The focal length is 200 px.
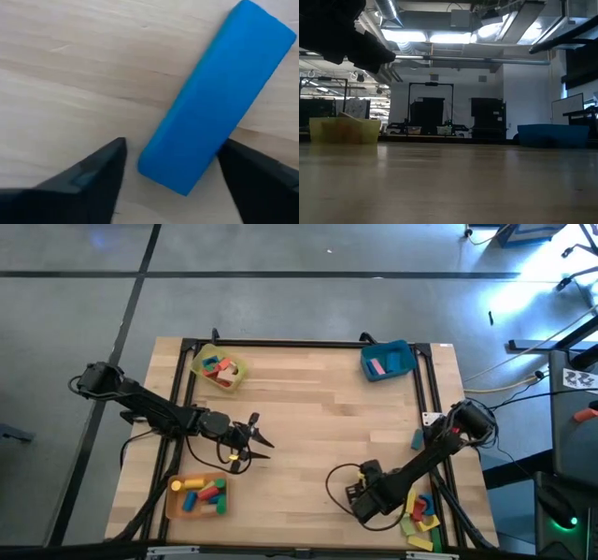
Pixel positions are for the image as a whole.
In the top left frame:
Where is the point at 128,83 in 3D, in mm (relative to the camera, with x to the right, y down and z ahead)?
(-10, -14, 97)

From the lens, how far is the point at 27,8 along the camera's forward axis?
0.09 meters

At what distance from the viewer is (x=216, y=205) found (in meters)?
0.12

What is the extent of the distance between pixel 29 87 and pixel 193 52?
78 mm

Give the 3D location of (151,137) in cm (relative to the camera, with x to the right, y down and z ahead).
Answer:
(0.1, 1.3, 10.1)

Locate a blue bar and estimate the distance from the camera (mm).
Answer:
(216, 102), 90 mm

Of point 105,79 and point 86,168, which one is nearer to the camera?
point 86,168

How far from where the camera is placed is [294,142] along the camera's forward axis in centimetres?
10.8

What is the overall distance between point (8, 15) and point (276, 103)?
132 mm

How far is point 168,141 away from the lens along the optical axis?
9.5 cm

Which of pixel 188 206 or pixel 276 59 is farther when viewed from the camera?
pixel 188 206

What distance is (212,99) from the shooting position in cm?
9.0

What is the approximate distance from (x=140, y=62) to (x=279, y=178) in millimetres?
71

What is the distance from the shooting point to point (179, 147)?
96mm

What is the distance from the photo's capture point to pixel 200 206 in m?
0.12

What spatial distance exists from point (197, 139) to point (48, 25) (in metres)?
0.08

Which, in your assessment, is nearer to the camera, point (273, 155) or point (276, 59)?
point (276, 59)

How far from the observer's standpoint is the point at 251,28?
8.2 cm
